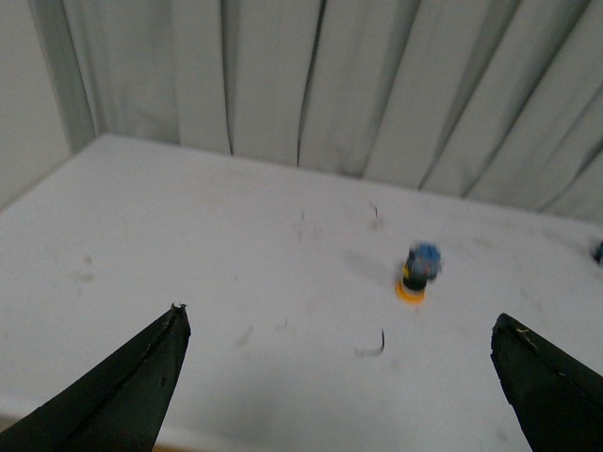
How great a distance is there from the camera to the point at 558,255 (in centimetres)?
59.9

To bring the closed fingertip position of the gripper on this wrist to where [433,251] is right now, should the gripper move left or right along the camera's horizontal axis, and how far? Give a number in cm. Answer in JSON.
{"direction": "right", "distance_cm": 14.5}

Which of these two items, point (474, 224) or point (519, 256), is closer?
point (519, 256)

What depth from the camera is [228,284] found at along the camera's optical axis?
457 millimetres

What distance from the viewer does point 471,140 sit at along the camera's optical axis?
597 mm

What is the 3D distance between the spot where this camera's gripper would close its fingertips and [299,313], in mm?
345

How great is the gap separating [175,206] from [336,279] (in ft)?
0.86

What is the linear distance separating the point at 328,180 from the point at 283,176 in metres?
0.08

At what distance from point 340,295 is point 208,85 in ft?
1.25

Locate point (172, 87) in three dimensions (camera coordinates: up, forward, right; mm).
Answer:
(236, 612, -212)

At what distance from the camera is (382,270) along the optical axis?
1.688ft

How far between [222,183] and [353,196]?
22.2 cm

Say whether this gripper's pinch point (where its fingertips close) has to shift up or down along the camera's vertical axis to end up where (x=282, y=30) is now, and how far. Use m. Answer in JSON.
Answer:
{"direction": "up", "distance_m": 0.297}

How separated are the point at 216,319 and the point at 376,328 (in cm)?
18.3

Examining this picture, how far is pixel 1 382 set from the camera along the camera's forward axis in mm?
334

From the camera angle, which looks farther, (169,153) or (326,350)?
(169,153)

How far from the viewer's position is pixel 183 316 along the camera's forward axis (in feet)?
0.32

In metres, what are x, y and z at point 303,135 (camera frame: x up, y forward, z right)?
(0.162, 0.633, 0.003)

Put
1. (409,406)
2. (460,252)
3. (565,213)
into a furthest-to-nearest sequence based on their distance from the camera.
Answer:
(565,213) → (460,252) → (409,406)

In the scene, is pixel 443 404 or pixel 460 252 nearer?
pixel 443 404

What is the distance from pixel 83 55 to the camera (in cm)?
58.5

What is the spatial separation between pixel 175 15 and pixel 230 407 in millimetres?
502

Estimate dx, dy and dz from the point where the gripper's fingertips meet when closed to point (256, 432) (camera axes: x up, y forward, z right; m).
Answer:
(-0.157, 0.229, -0.049)

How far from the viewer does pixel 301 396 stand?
0.36 meters

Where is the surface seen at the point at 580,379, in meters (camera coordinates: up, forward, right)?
(-0.029, 0.074, 0.055)

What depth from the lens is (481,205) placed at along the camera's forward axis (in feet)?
2.24

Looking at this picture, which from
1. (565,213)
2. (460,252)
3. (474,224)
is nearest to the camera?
(460,252)
